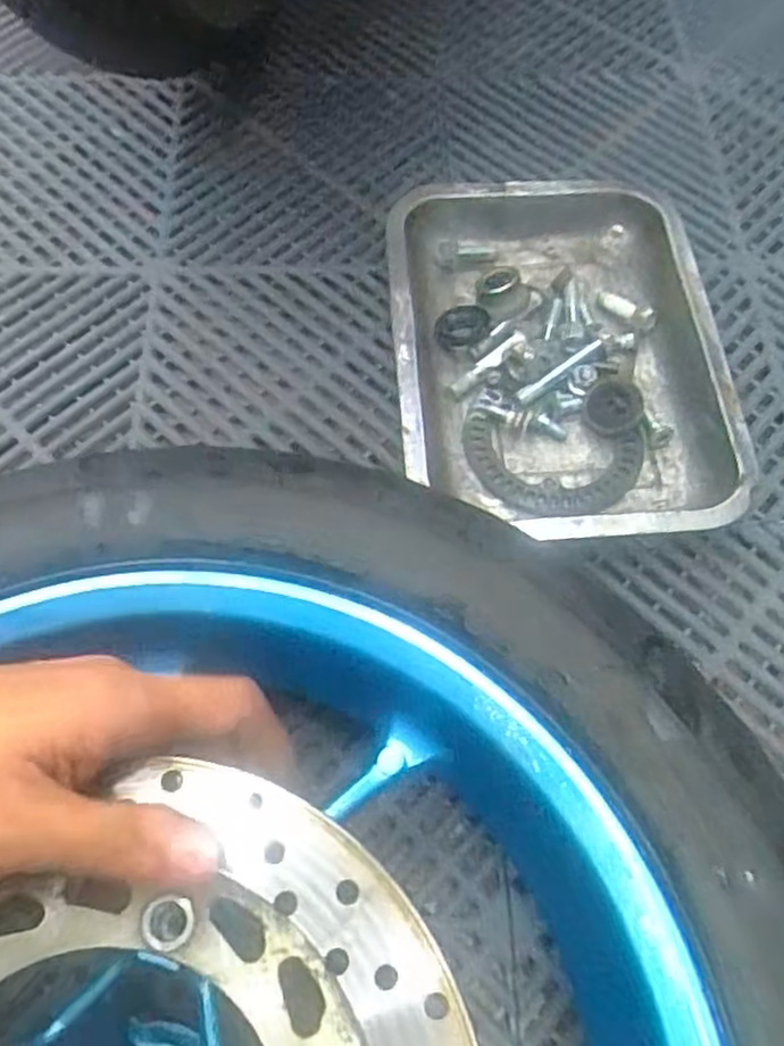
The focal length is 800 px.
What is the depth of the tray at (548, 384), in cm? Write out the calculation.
Edge pixels: (395, 373), (731, 373)
Actual size ≈ 20.1 cm
Size in the image = 731 − 395 = 336 px
Distance from the camera = focal length × actual size / size in the image = 800 × 20.1 / 336 = 47.9 cm
